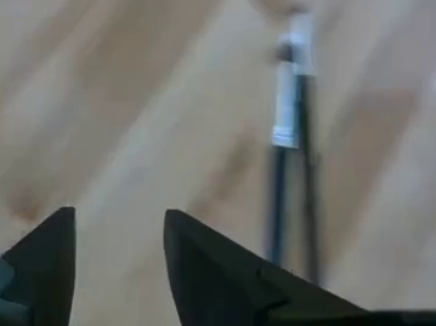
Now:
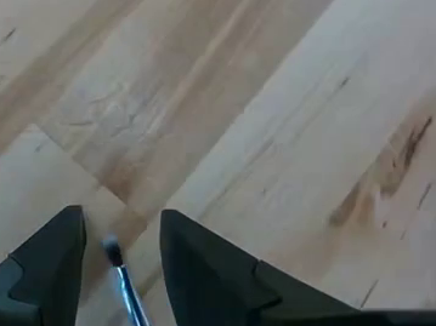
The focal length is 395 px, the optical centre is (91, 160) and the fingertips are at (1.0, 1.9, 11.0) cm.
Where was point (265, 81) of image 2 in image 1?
[138, 114]
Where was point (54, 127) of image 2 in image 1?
out of view
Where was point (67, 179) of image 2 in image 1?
out of view
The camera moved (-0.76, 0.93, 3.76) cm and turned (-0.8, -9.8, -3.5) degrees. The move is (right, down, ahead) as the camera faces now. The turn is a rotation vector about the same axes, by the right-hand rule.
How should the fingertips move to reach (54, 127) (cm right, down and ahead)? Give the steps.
Same point in image 1: out of view, so can't triangulate
Depth by eye ≈ 10.0 cm
Right of the camera = (x - centre x) × depth / focal length = (54 - 91) × 10.0 / 395 = -0.9 cm
Down from the camera = (y - centre y) × depth / focal length = (127 - 160) × 10.0 / 395 = -0.8 cm
From the fingertips = (right, down, depth) - fingertips = (-0.9, -0.8, 10.0) - (1.0, 1.9, 11.0) = (-1.9, -2.7, -1.0) cm
Between the fingers? no
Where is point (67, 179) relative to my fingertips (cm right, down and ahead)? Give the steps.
Same point in image 1: out of view, so can't triangulate
Depth by eye ≈ 10.1 cm
Right of the camera = (x - centre x) × depth / focal length = (67 - 91) × 10.1 / 395 = -0.6 cm
Down from the camera = (y - centre y) × depth / focal length = (179 - 160) × 10.1 / 395 = 0.5 cm
From the fingertips = (right, down, depth) - fingertips = (-0.6, 0.5, 10.1) - (1.0, 1.9, 11.0) = (-1.6, -1.4, -0.9) cm
Between the fingers? maybe
